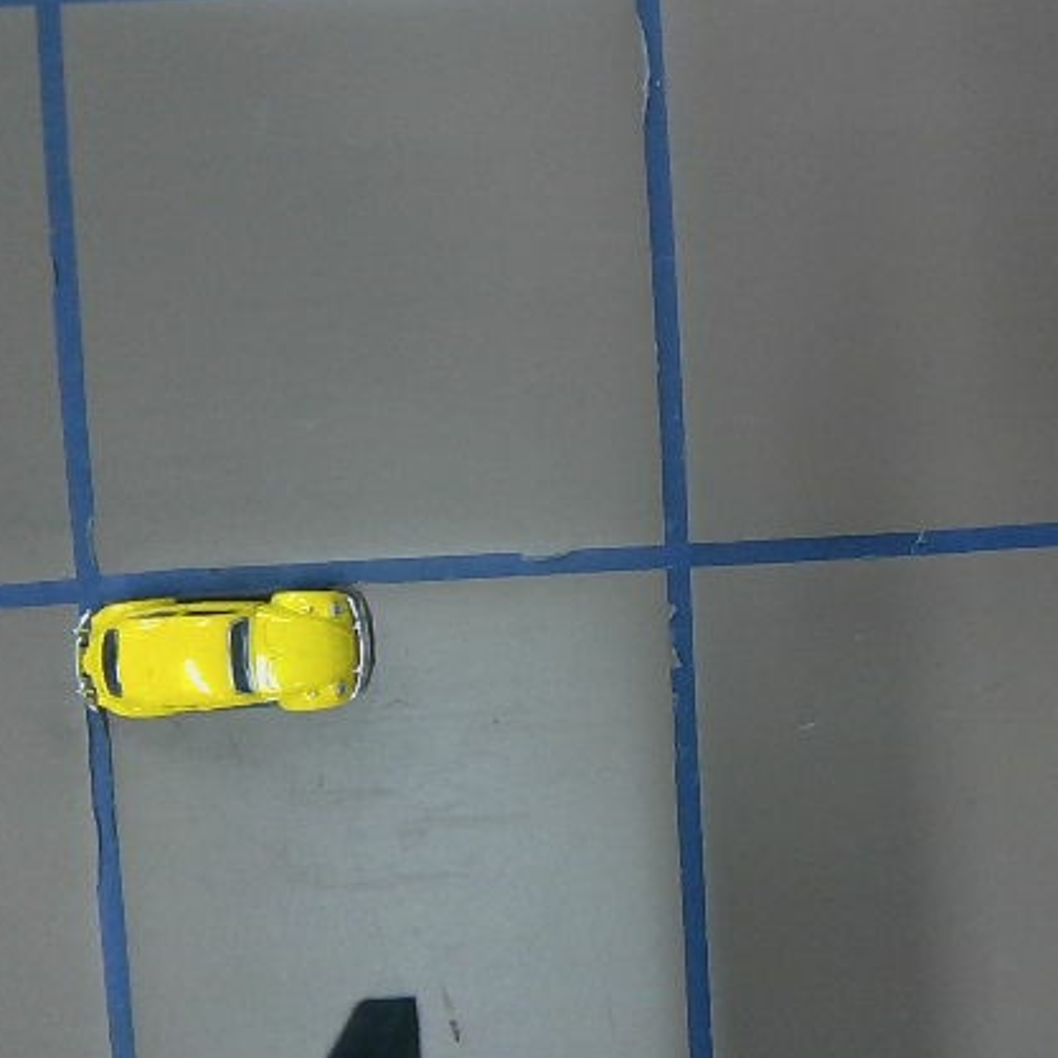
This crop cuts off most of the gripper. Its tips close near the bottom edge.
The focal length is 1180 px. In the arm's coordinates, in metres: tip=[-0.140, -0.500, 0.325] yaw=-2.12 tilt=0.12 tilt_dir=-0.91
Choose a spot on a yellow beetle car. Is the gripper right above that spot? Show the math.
Yellow beetle car: pixel (293, 650)
Where the gripper would land: (684, 739)
Offset right in the picture: about -0.153 m
Offset up in the picture: about 0.043 m
Picture right, in the arm's axes = (cos(yaw), sin(yaw)) = (cos(-2.12), sin(-2.12)) = (-0.522, -0.853)
Picture up, in the arm's axes = (-sin(yaw), cos(yaw)) = (0.853, -0.522)
Move = offset right * picture right + offset up * picture up = -0.153 * (-0.522, -0.853) + 0.043 * (0.853, -0.522) = (0.117, 0.108) m
Target = tip + move = (-0.140, -0.500) + (0.117, 0.108) = (-0.023, -0.392) m
Distance to move = sqrt(0.117^2 + 0.108^2) = 0.159 m
Lined up (within 0.02 m)? 0.159 >= 0.02, so no
